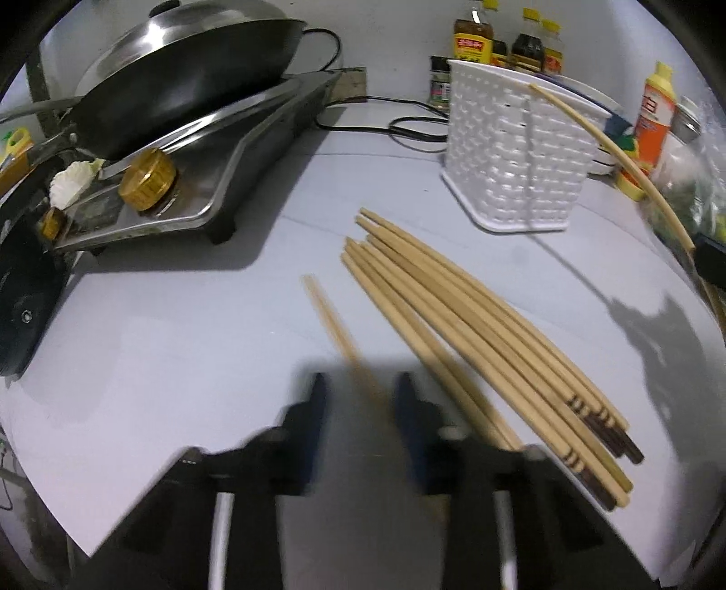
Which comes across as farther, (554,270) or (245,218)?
(245,218)

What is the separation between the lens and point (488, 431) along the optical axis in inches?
4.30

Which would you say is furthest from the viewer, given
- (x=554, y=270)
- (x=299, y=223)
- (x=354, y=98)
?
(x=354, y=98)

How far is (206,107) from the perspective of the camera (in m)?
0.17

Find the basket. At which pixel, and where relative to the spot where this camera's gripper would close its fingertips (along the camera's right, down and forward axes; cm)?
(513, 154), offset (9.3, -12.8, 0.0)

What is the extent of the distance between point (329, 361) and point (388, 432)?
0.05 metres

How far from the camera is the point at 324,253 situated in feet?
0.61

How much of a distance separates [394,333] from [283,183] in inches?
7.64

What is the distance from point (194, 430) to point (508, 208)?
0.24 m

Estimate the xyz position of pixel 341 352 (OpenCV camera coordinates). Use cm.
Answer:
(-0.9, 2.2, 14.3)

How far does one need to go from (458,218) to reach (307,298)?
0.13m

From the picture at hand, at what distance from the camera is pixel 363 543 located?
89 millimetres

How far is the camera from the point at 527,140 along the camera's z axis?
12.0cm

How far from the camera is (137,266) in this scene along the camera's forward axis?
204 mm

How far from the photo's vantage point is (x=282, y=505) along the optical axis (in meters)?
0.10

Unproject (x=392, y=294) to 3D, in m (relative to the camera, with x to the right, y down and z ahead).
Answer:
(0.019, -0.008, 0.157)

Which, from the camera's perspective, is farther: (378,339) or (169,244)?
(169,244)

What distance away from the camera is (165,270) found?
0.19 m
